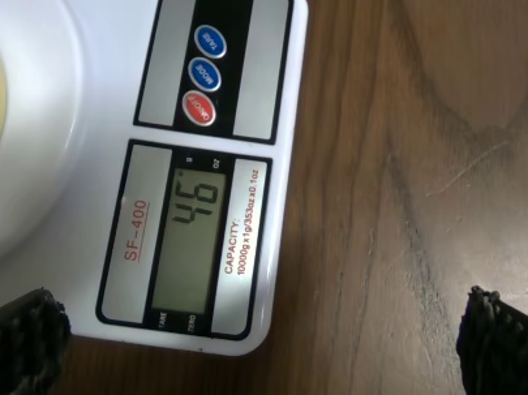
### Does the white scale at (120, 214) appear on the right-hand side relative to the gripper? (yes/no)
no

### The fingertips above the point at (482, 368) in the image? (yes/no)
yes

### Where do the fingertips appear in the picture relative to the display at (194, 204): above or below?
below

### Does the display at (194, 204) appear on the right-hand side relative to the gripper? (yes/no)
no

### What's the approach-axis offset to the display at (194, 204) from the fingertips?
6.8 centimeters

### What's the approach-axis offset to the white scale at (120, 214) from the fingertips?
6.4 centimeters

